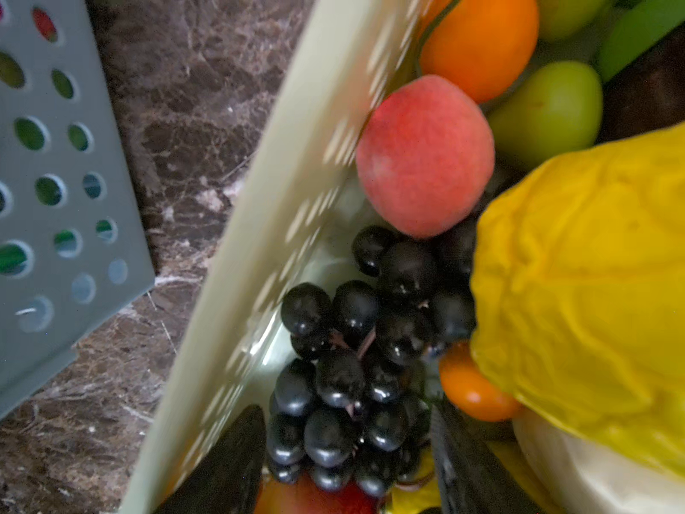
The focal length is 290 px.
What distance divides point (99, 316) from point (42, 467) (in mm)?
156

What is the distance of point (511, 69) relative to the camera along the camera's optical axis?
85 millimetres

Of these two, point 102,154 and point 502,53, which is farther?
point 102,154

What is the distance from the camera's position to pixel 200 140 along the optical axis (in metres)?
0.118

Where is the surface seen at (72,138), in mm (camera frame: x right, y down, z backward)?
(-89, -37, -97)

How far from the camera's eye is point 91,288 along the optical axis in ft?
0.331

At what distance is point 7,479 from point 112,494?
0.065m

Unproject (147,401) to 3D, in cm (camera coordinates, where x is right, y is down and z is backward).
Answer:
(-10.5, 7.3, -15.8)

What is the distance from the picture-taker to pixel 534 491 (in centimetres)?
9.9

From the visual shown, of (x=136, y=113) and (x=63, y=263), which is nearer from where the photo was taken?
(x=63, y=263)

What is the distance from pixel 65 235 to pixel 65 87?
0.147 ft

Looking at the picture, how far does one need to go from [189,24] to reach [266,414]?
0.538 ft

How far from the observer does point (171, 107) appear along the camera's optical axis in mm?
115

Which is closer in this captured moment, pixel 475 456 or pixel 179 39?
pixel 475 456

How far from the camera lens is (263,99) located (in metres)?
0.112

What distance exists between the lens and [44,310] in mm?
85

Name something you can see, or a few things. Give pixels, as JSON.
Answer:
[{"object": "green basket", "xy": [276, 186]}, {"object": "yellow leafy vegetable", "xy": [627, 289]}, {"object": "dark grapes", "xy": [350, 358]}]

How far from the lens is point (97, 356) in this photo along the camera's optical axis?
0.498ft
